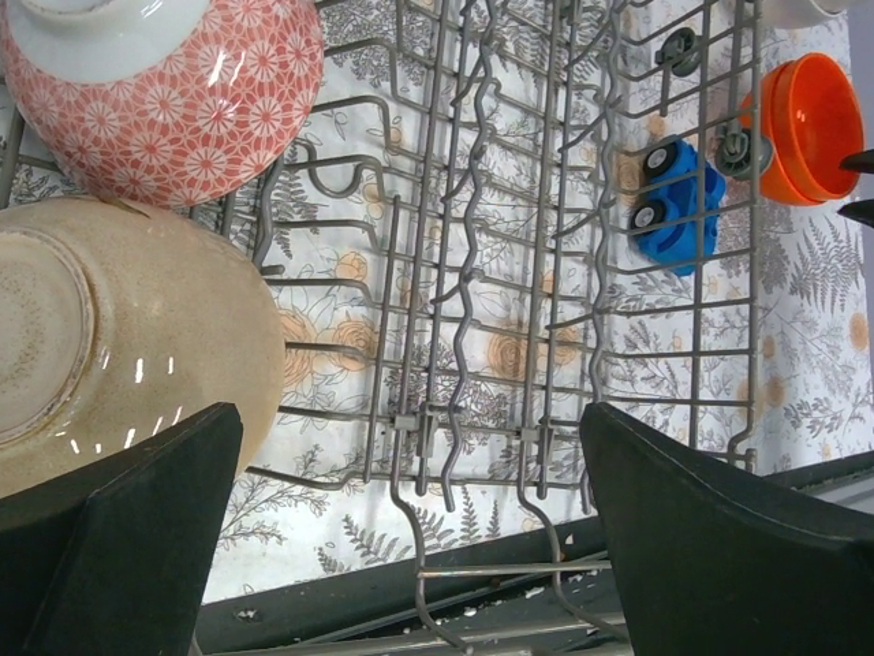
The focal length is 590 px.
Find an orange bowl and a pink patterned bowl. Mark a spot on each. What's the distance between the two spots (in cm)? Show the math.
Orange bowl: at (818, 135), depth ≈ 47.8 cm
Pink patterned bowl: at (164, 88), depth ≈ 18.0 cm
Difference in the image plane ≈ 41.5 cm
Depth difference = 47.8 − 18.0 = 29.8 cm
Straight-line distance = √(difference in the image plane² + depth difference²) = √(41.5² + 29.8²) = 51.1 cm
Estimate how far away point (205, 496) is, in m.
0.12
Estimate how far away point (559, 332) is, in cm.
37.9
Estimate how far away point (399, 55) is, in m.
0.33
